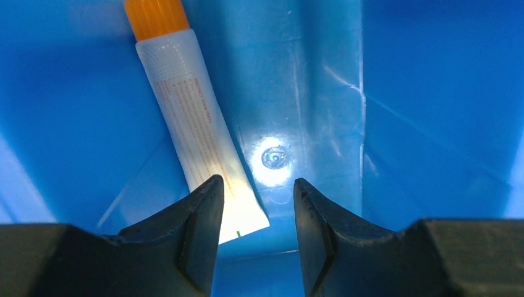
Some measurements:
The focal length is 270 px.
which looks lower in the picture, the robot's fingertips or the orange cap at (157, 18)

In the picture, the robot's fingertips appear lower than the orange cap at (157, 18).

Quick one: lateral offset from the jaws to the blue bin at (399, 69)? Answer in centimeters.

About 7.0 cm to the right, I think.

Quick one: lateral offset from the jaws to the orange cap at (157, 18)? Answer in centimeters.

About 4.8 cm to the left, I think.

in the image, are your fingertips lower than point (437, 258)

No.

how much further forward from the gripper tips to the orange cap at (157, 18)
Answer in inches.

1.9 in more.

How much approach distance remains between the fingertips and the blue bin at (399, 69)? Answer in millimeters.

Approximately 32 mm.

